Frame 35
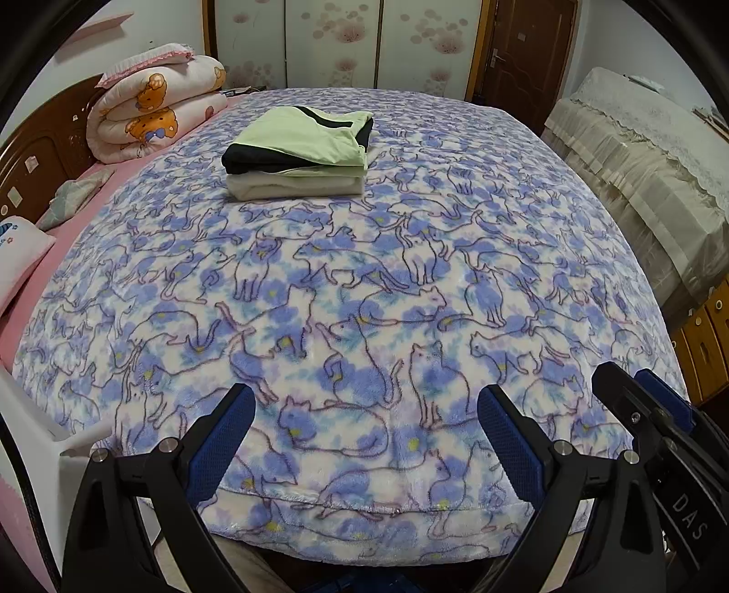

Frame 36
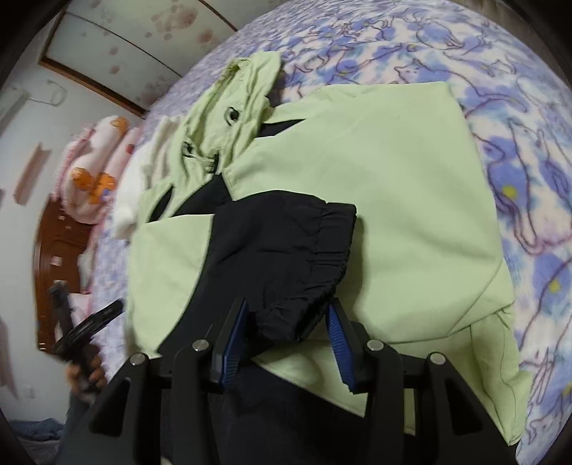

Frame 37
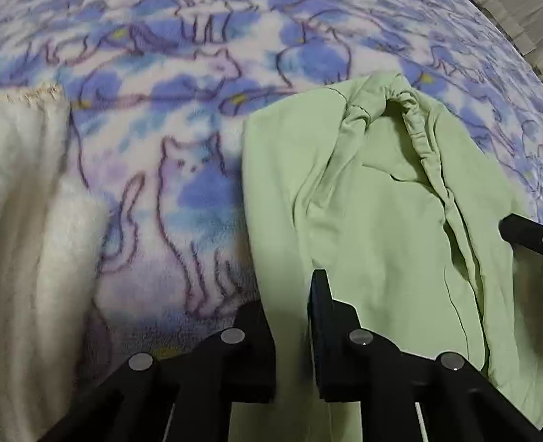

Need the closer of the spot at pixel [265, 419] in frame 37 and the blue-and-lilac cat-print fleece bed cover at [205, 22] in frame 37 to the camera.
spot at pixel [265, 419] in frame 37
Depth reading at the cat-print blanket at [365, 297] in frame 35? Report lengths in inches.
14.1
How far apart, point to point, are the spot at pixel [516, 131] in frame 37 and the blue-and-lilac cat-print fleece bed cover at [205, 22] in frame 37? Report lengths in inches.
14.0
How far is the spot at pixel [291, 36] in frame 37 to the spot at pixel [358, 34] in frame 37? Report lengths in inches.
3.2
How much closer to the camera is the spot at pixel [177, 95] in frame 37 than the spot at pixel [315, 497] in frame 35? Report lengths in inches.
2.0
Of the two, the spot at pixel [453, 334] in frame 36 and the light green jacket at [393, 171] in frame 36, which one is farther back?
light green jacket at [393, 171] in frame 36
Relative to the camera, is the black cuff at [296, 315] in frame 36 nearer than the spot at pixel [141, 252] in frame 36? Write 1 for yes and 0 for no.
1
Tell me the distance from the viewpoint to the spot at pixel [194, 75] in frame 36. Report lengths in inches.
31.2
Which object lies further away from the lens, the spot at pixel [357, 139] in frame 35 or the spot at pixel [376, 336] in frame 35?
spot at pixel [357, 139] in frame 35
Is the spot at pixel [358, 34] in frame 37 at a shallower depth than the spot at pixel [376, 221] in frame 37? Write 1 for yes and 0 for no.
0
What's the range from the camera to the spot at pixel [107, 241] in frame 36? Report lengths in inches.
25.8
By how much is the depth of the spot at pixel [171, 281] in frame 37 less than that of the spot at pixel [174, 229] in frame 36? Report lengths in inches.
6.1
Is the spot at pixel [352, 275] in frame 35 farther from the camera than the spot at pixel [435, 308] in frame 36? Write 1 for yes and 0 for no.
1
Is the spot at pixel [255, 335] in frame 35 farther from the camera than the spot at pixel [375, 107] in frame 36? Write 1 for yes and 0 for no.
1
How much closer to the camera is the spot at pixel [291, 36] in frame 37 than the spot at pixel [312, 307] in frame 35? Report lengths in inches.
4.9
